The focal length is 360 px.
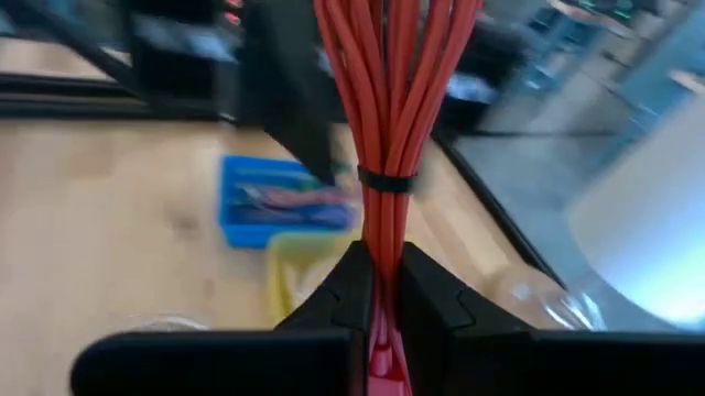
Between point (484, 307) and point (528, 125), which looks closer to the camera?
point (484, 307)

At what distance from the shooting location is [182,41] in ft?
0.489

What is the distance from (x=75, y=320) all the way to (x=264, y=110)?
1.059 feet

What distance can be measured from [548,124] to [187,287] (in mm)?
3546

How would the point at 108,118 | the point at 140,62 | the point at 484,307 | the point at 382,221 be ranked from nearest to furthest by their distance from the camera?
the point at 484,307 < the point at 382,221 < the point at 140,62 < the point at 108,118

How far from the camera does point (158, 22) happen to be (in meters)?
0.145

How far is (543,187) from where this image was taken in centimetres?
246.2

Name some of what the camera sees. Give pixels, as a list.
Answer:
- black tie (384, 175)

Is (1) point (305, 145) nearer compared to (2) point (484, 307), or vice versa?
(2) point (484, 307)

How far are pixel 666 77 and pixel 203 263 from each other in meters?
3.584

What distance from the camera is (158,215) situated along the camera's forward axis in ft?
1.414

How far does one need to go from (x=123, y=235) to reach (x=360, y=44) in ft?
1.367

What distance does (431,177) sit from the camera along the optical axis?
0.659 metres

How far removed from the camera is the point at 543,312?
474mm

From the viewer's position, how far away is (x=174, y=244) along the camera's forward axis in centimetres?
41.2

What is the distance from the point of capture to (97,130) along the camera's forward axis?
1.601ft

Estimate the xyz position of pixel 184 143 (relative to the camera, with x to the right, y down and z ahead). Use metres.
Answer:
(-0.244, -0.077, 0.523)

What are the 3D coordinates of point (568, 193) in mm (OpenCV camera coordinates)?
(1552, -18, 2523)
